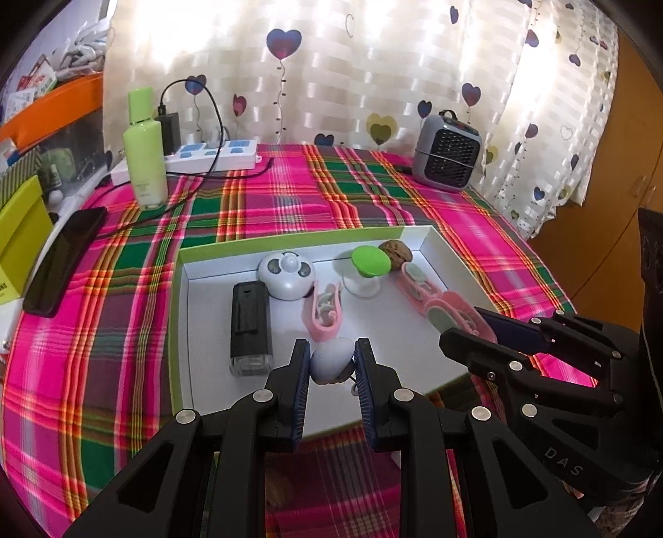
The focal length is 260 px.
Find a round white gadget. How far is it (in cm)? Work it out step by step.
Location: (287, 275)
Edge pixels: (258, 276), (315, 276)
Span in the image = 315 - 258 = 57 px
True span ≈ 4.4 cm
Distance = focal length · true span / span in the image = 260 · 4.4 / 57 = 20.1 cm
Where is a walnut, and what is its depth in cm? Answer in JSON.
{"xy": [279, 488], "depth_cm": 9.4}
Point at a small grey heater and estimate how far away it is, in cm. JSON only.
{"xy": [448, 153], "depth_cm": 35.4}
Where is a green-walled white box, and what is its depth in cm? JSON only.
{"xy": [178, 323], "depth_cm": 14.6}
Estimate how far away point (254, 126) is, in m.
0.41
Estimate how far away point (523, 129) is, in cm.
46.6
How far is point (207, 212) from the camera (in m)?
0.26
